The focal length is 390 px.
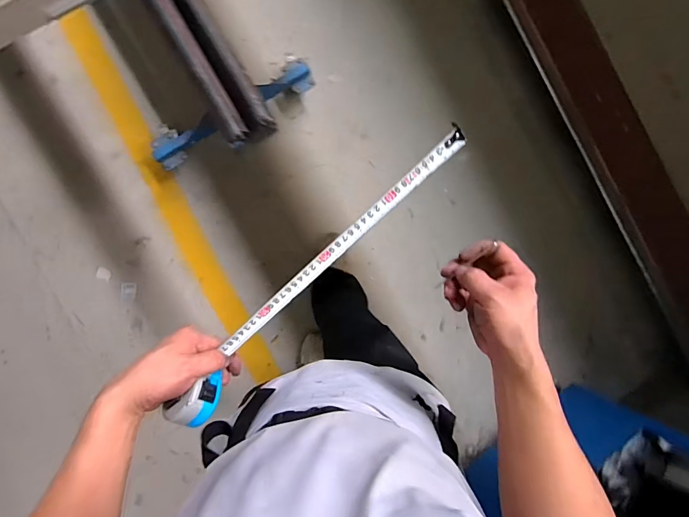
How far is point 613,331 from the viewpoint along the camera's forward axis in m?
1.514

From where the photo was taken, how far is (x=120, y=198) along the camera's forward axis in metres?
1.410

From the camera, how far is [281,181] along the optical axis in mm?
1447

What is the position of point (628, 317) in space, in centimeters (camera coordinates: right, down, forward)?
(109.9, 22.9, 150.3)

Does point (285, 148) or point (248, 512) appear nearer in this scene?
point (248, 512)

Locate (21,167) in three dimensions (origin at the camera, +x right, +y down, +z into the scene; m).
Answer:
(-1.173, -0.329, 1.409)

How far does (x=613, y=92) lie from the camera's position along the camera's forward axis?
1.428 metres

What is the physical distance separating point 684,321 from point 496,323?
4.947ft

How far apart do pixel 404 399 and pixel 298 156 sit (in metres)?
1.061

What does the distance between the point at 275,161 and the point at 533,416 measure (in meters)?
1.224

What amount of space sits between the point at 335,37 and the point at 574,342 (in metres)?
1.497

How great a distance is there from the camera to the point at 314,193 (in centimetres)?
146.9

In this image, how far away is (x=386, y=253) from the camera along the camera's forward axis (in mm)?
1498

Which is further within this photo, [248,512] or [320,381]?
[320,381]

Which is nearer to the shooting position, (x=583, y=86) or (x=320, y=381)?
(x=320, y=381)

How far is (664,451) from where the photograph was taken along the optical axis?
1.050m

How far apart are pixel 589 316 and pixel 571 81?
0.928 meters

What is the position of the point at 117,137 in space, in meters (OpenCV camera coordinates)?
(-0.817, -0.434, 1.398)

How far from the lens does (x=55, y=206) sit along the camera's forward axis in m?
1.419

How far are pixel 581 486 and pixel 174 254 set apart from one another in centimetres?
140.4

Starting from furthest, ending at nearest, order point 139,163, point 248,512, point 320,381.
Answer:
point 139,163
point 320,381
point 248,512

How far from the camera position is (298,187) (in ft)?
4.787

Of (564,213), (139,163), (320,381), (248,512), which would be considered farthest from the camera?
(564,213)
